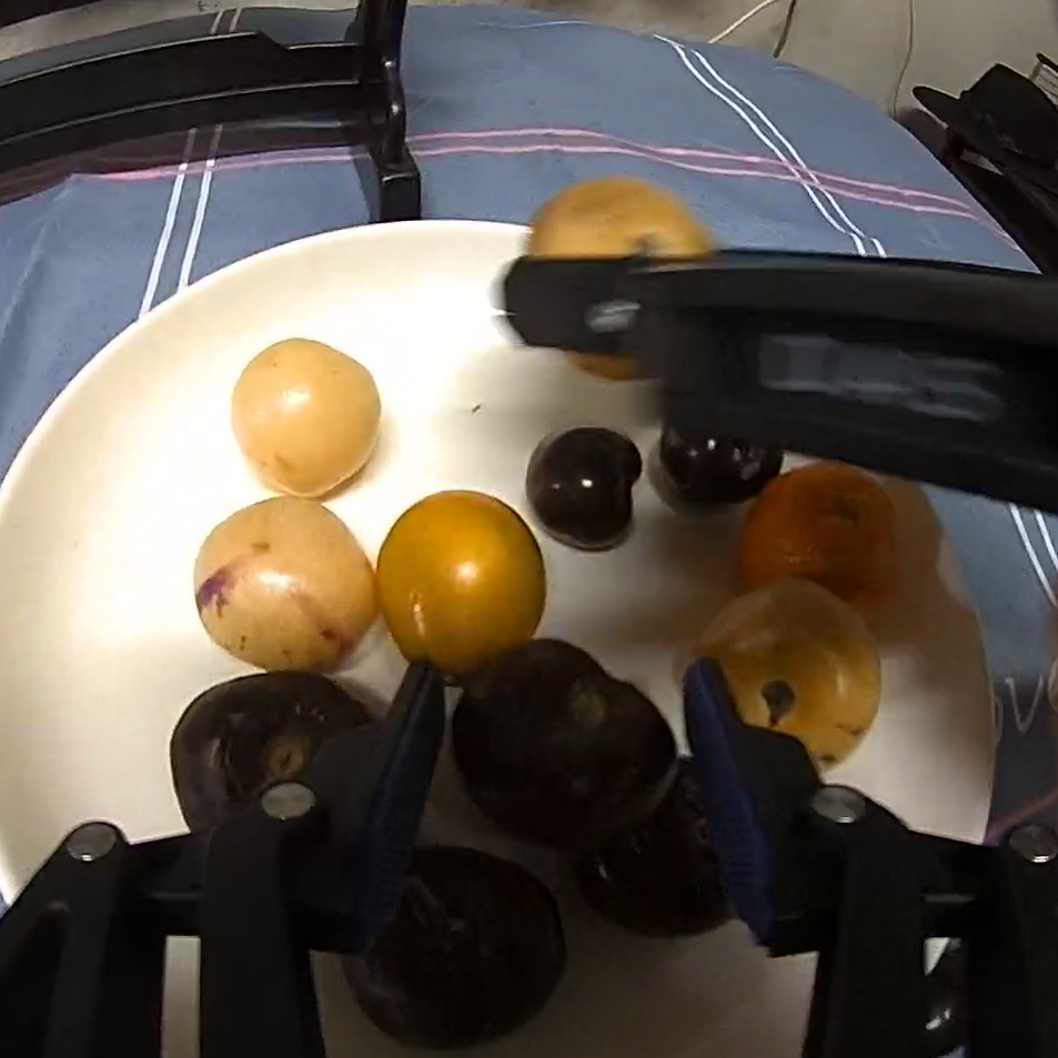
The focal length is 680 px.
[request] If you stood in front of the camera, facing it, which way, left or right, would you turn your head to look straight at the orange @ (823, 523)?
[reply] Left
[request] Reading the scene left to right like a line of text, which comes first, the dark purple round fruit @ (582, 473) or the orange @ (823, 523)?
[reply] The dark purple round fruit
